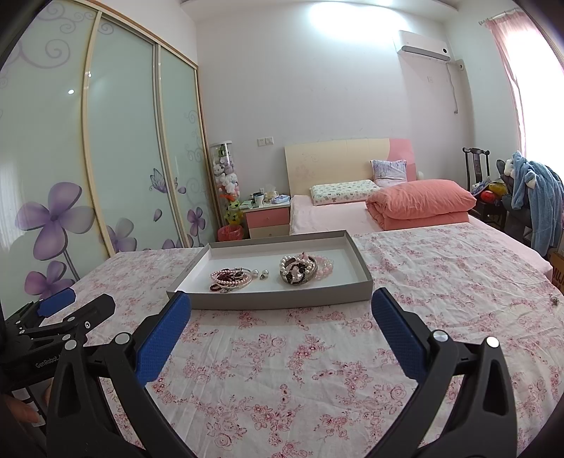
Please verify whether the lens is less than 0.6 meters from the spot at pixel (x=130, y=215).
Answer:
no
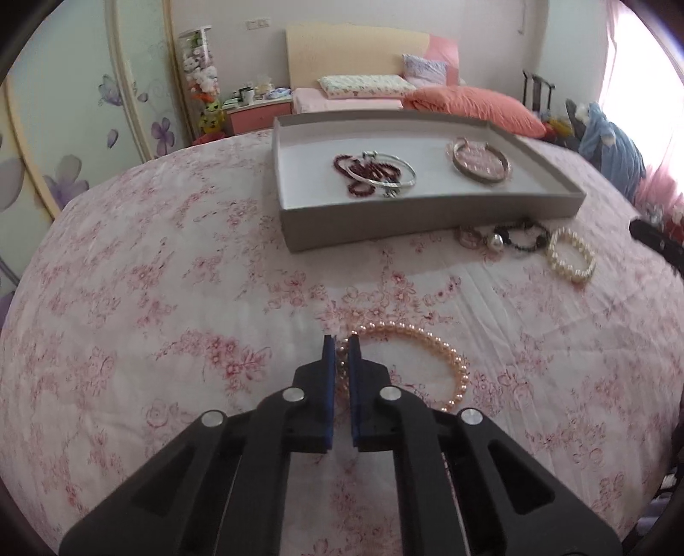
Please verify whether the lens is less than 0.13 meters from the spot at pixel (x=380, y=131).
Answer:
no
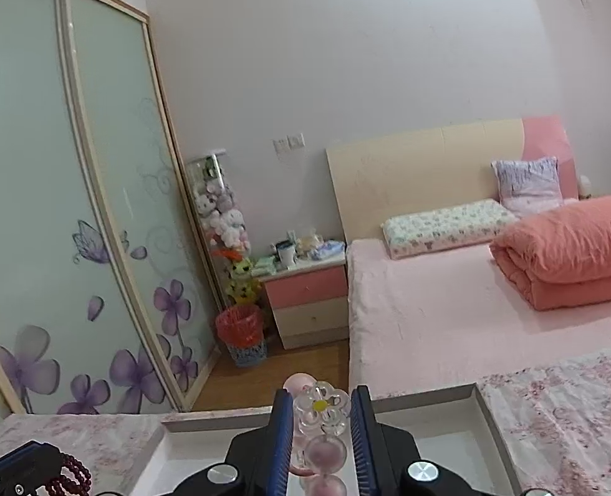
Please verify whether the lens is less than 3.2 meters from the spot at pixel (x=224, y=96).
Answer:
yes
